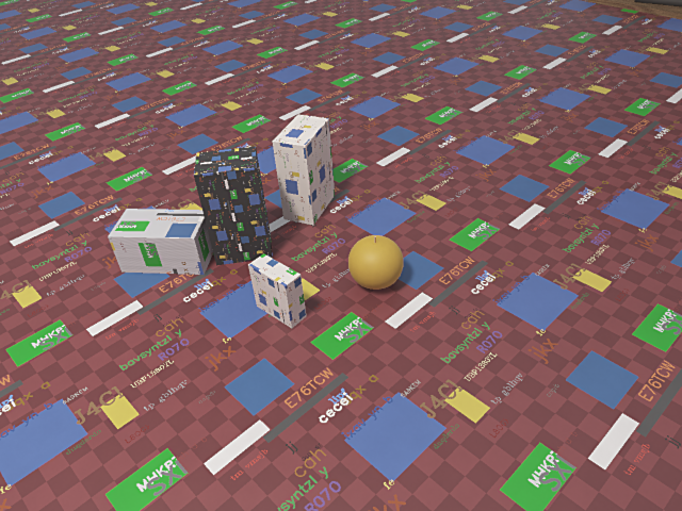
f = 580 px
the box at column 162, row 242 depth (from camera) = 86.6 cm
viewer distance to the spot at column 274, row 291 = 77.9 cm
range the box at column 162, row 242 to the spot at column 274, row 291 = 20.9 cm
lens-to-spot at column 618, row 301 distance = 80.8 cm
